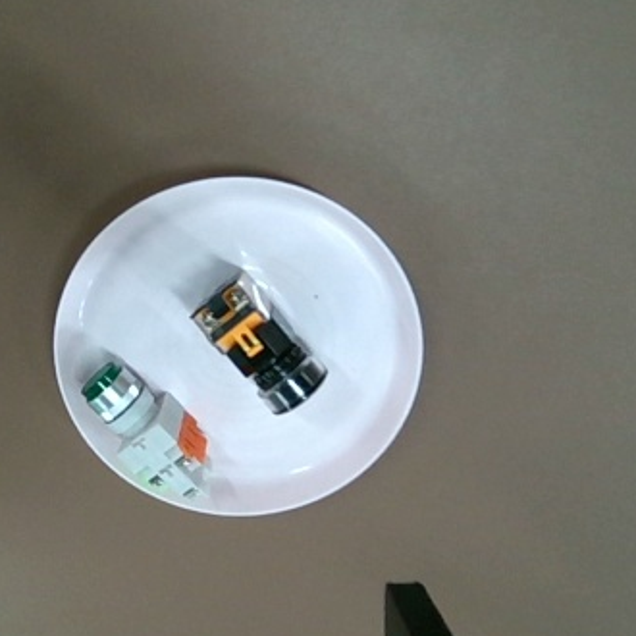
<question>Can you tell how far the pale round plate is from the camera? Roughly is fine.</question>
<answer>37 centimeters.</answer>
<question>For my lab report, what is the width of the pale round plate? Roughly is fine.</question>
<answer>19 centimeters.</answer>
